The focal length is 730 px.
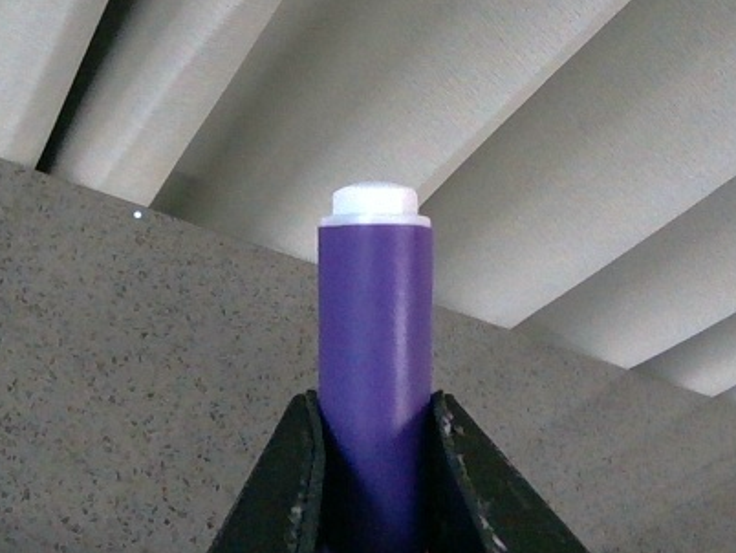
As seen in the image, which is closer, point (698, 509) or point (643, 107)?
point (643, 107)

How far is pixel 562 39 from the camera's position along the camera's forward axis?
0.974 feet

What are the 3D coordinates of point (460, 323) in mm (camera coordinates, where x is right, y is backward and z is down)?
(56, -459, 29)

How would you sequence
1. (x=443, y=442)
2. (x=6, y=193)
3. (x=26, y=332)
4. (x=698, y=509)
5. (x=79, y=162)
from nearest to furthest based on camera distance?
1. (x=443, y=442)
2. (x=26, y=332)
3. (x=6, y=193)
4. (x=79, y=162)
5. (x=698, y=509)

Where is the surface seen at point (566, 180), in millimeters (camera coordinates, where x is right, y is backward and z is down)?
(107, -408, -52)

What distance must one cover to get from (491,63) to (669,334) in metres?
0.304

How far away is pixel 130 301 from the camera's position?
0.299 metres

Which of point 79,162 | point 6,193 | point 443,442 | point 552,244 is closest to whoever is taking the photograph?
point 443,442

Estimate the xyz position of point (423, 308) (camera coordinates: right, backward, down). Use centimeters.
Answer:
(0.7, -9.2, 0.4)

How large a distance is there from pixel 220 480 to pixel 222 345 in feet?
0.213

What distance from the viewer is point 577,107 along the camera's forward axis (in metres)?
0.384

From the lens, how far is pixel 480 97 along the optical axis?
322 mm

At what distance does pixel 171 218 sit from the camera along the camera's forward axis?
348mm

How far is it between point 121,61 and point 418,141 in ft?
0.451

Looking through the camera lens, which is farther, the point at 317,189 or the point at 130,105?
the point at 317,189

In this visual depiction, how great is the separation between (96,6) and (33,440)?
0.511ft

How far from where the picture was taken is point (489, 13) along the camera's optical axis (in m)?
0.306

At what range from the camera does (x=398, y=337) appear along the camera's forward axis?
0.089 m

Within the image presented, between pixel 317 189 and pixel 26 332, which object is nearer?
pixel 26 332

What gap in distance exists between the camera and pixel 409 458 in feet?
0.292

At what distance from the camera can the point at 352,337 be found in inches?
3.51

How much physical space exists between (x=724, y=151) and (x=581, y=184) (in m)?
0.069

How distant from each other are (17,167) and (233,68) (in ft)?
0.345
